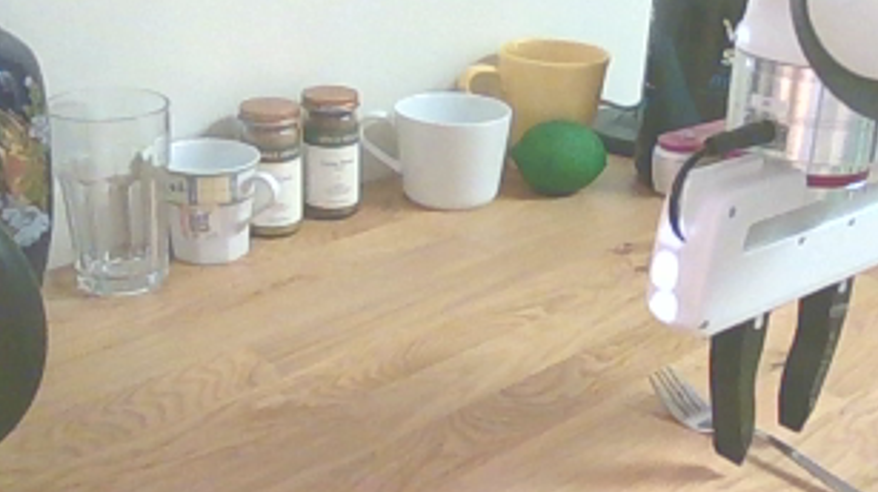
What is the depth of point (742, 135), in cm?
52.4
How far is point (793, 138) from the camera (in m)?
0.531
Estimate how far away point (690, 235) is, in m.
0.520
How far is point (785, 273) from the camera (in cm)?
56.3
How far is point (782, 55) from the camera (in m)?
0.522
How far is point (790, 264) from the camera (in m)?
0.564
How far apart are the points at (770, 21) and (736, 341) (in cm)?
16.1
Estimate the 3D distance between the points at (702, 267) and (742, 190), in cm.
4.0
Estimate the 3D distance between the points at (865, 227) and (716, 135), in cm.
13.7
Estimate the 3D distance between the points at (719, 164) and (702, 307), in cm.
6.7
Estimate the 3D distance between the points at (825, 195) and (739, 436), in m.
0.136
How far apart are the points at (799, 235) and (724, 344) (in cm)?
6.8
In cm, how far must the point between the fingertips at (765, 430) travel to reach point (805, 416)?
3.0
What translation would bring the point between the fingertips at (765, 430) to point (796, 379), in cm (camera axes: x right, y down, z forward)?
2.1, -2.9, 1.0
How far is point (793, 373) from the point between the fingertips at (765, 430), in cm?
3.9
